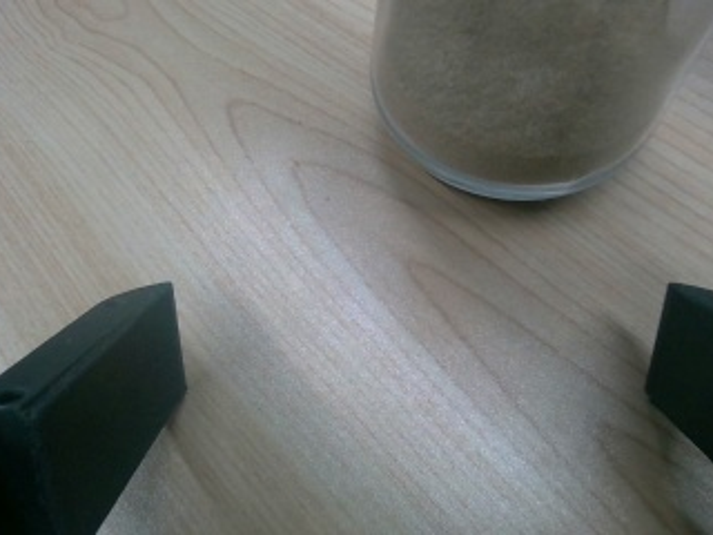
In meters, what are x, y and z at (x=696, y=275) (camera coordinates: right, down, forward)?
(0.060, 0.001, 0.084)

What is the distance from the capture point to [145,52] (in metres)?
0.114

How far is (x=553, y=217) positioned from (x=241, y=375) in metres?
0.063

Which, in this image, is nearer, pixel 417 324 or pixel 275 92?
pixel 417 324

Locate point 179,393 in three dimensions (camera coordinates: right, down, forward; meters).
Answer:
(-0.026, 0.018, 0.072)

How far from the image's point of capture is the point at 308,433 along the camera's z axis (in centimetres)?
7.4

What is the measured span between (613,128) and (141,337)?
2.91 inches

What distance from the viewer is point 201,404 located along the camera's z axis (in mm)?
76

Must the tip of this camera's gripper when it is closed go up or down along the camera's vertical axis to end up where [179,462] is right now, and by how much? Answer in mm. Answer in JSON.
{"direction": "down", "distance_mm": 22}

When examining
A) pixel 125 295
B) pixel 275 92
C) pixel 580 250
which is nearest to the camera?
pixel 125 295

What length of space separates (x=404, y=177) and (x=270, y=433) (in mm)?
53

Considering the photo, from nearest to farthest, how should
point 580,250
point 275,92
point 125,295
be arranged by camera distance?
point 125,295, point 580,250, point 275,92

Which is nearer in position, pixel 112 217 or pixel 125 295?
pixel 125 295

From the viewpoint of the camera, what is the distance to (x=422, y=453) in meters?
0.072

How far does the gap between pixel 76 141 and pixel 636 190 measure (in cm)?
11.4

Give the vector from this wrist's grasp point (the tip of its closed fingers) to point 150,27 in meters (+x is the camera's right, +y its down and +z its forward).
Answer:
(-0.062, -0.065, 0.006)

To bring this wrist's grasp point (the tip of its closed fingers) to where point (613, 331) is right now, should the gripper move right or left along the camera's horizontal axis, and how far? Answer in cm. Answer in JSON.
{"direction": "right", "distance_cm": 3.1}

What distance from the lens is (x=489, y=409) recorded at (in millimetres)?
74

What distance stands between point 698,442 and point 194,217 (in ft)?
0.284

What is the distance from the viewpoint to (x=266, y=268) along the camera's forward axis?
0.286 ft

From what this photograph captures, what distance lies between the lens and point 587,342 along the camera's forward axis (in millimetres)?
79

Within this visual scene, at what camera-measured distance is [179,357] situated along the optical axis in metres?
0.068

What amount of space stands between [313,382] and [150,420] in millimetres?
25

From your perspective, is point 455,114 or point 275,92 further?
point 275,92

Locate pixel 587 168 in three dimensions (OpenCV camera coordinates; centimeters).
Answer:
(3.9, -1.7, 8.0)

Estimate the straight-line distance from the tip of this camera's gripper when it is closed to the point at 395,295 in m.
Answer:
0.029

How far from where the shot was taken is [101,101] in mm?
107
